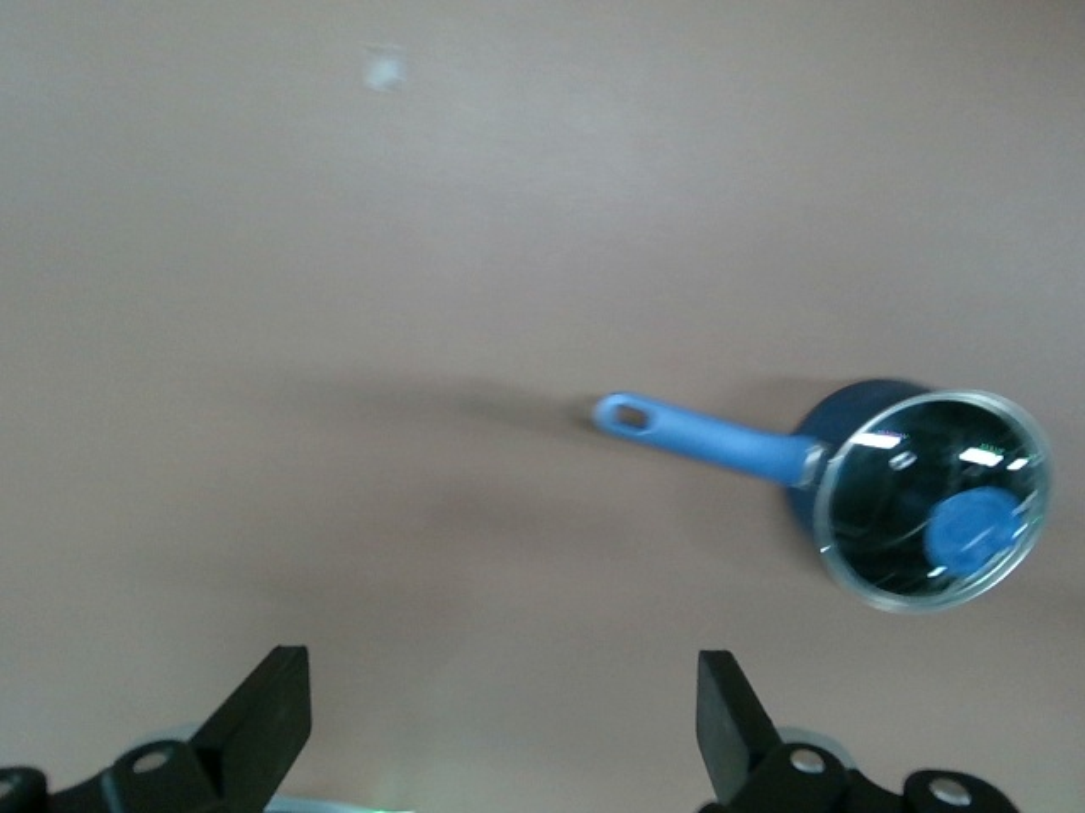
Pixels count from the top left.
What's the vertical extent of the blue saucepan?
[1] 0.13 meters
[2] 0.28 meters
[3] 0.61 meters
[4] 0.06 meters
1

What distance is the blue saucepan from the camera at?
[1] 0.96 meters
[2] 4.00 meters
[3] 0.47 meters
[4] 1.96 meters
3

